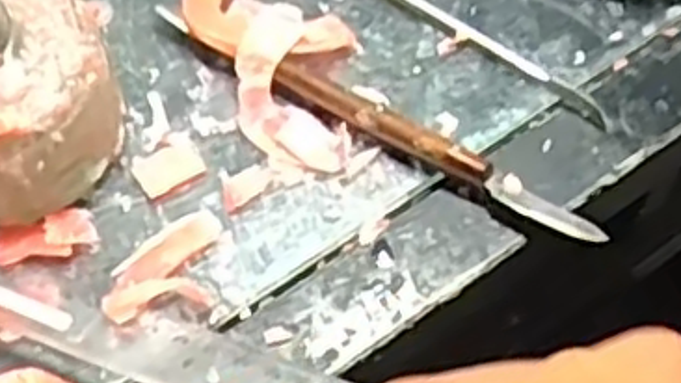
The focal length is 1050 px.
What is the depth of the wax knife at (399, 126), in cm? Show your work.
Edge pixels: (155, 7), (606, 243)
Physical span across the view ≈ 17.0 cm
Apparent span = sqrt((606 - 155)^2 + (243 - 7)^2) = 509 px
Distance from the camera = focal length * physical span / apparent span = 1050 * 17.0 / 509 = 35.1 cm
